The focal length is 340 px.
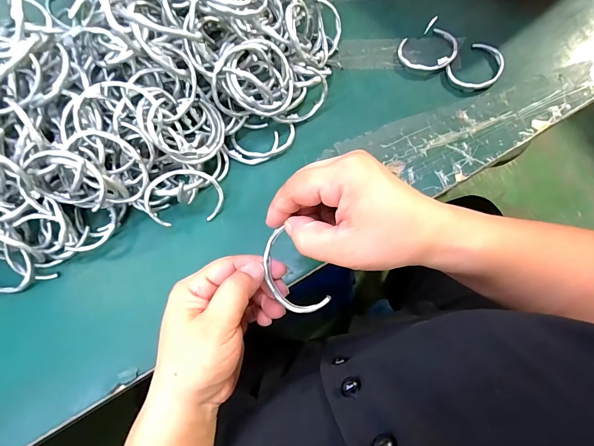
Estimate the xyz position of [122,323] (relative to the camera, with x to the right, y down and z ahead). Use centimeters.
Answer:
(-16.5, 9.6, 34.7)

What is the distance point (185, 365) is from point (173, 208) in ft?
0.612

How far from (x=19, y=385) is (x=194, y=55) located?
33.7 cm

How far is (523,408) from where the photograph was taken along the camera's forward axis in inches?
5.65

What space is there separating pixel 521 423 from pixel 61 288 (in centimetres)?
39.0

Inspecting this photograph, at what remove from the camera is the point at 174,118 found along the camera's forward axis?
1.079ft

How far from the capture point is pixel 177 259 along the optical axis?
34.8 cm

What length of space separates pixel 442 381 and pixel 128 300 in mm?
295

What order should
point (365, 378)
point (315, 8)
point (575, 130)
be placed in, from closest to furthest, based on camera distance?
point (365, 378) → point (315, 8) → point (575, 130)

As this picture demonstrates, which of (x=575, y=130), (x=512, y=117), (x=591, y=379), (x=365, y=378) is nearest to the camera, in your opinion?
(x=591, y=379)

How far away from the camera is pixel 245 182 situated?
36.3 centimetres

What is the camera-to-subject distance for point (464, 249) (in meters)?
0.197

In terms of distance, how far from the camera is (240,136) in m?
0.383

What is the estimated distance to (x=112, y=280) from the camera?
1.155 feet

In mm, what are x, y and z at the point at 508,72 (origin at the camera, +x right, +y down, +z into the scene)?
(239, -170, 359)

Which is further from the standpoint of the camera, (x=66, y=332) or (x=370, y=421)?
(x=66, y=332)

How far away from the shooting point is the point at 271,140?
372mm

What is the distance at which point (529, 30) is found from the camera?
0.375 m

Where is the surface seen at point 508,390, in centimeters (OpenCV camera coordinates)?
(10.2, 8.0, 15.3)

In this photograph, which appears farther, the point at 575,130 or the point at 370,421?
the point at 575,130

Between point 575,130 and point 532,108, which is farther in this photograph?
point 575,130

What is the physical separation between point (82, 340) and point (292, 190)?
27.5cm

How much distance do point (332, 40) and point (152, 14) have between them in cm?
18.7
